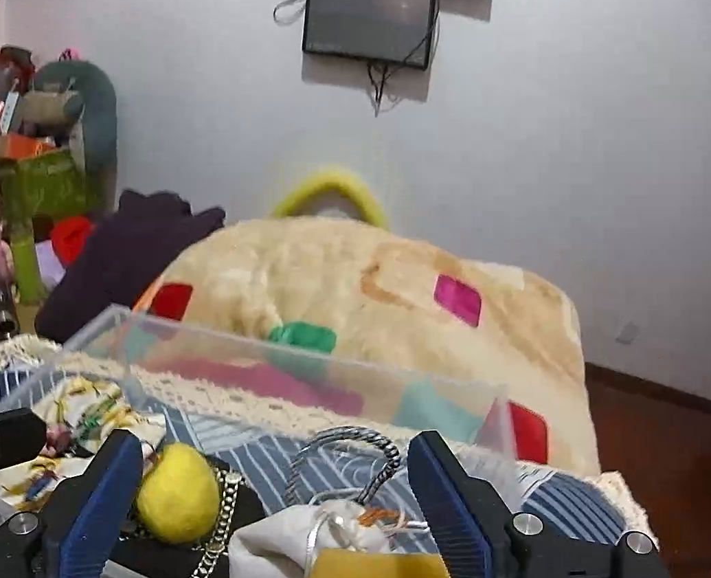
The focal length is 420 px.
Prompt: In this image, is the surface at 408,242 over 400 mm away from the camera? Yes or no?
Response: Yes.

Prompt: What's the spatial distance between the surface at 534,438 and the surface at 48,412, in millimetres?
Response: Roughly 498 mm.

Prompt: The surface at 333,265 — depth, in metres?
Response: Roughly 0.66 m.

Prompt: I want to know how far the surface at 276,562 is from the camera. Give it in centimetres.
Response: Roughly 15 cm.

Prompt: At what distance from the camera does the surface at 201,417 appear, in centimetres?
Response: Roughly 27 cm.

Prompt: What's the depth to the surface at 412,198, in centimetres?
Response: Roughly 144 cm.

